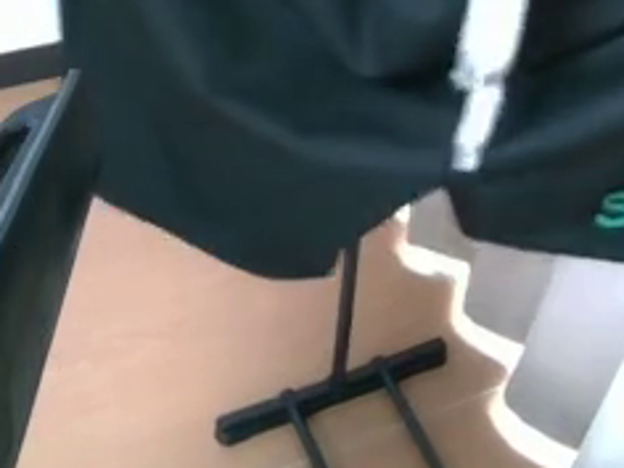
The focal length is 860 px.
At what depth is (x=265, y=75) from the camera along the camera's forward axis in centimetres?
59.8

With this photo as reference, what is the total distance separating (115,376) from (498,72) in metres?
1.096

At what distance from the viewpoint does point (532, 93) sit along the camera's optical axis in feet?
1.971

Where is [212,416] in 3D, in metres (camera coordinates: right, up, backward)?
(-0.162, -0.301, -1.450)

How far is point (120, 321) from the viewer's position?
5.174ft

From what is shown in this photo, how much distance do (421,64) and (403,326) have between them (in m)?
1.063

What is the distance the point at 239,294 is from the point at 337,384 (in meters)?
0.285

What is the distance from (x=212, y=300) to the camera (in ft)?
5.317

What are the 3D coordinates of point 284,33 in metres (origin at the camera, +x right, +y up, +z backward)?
(-0.018, 0.139, -0.578)

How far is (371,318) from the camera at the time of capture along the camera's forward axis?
1608mm

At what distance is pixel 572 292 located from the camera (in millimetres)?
1212

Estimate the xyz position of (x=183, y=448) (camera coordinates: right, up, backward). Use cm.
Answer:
(-20.4, -34.2, -141.1)

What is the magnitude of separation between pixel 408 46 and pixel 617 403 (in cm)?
72.2

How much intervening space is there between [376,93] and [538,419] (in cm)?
96.4

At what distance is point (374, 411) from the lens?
146.9 centimetres

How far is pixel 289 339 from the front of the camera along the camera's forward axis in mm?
1566

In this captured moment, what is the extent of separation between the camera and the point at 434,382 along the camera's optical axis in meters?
1.516

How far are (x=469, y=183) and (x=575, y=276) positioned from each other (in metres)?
0.608
